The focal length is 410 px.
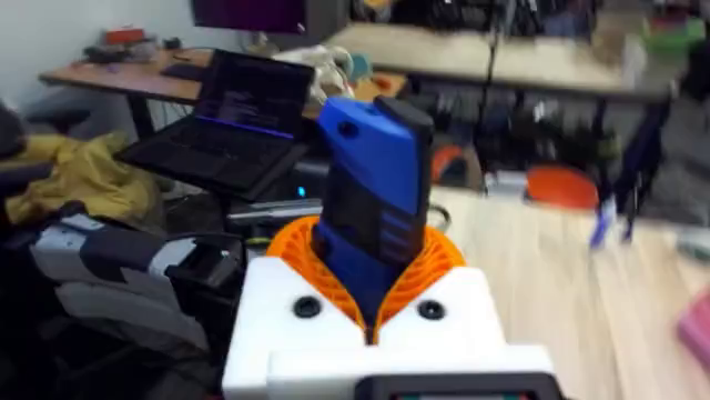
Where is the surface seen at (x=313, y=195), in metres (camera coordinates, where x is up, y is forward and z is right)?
(-0.005, 1.513, -0.174)

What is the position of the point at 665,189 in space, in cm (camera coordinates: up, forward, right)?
(2.4, 235.7, 177.3)

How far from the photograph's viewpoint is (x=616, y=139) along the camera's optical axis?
2.34 metres

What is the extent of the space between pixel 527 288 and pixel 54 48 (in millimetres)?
1952

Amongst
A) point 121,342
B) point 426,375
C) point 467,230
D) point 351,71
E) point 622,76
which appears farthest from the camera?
point 622,76

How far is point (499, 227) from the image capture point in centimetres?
80.4

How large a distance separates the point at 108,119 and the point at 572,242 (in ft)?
6.96

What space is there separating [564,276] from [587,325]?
4.06 inches

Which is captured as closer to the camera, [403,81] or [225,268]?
[225,268]

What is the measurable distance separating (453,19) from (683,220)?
1.75 meters

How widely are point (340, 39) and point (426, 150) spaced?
2431mm

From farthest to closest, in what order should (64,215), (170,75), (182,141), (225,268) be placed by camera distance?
1. (170,75)
2. (182,141)
3. (64,215)
4. (225,268)

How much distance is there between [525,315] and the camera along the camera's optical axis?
623mm

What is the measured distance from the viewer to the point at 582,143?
2.32 metres

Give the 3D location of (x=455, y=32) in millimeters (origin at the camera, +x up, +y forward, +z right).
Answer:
(1050, 2649, 621)

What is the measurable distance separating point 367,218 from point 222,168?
0.79 meters

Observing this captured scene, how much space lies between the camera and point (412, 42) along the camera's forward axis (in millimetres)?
2401

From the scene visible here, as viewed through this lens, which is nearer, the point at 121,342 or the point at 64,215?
the point at 64,215

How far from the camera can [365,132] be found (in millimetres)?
134

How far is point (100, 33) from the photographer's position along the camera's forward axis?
180.9cm

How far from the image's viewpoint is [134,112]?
214.6 centimetres

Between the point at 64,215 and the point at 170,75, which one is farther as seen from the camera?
the point at 170,75

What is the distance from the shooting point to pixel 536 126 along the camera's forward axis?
8.230 ft
